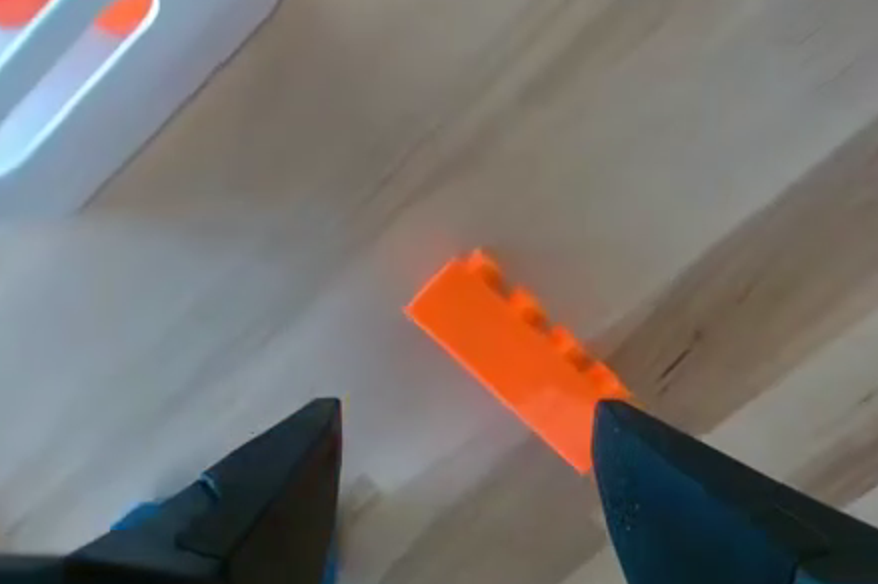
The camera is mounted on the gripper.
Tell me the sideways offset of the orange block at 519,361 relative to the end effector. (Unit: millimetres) right: 16 mm
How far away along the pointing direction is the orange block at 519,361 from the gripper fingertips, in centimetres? 5.7 cm
